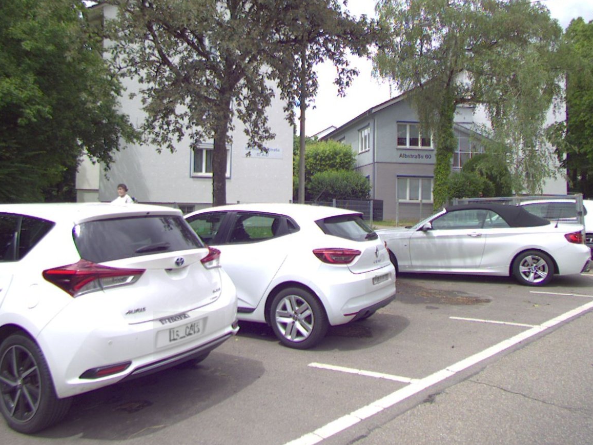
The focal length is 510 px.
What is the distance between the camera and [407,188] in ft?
109

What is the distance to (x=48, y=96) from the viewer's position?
38.1ft

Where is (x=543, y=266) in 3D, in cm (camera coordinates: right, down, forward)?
(421, 71, 911)

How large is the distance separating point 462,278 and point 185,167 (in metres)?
15.7

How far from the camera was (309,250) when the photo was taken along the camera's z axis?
17.0 ft

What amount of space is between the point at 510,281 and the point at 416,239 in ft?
5.70

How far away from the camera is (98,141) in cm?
1272

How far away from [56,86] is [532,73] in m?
19.7

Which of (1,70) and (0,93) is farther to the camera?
(1,70)

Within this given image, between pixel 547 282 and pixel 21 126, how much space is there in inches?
454

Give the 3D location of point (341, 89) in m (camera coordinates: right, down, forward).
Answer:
(0.87, -2.49, 9.82)

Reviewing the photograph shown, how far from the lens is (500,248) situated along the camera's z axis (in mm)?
9360

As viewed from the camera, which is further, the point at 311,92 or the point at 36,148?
the point at 36,148

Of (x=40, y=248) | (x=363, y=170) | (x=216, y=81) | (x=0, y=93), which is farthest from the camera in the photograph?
(x=363, y=170)

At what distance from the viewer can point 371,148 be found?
1326 inches

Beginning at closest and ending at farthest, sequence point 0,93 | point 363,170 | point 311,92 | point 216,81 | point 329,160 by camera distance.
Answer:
point 216,81 → point 311,92 → point 0,93 → point 363,170 → point 329,160

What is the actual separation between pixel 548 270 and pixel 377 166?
2400 centimetres

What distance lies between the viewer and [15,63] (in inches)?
441

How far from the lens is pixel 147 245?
354 cm

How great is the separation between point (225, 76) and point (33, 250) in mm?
5618

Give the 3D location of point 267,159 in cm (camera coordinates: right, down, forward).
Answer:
(-138, -290, 2404)

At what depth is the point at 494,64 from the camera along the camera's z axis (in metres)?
23.7

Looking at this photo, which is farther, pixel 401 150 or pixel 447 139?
pixel 401 150
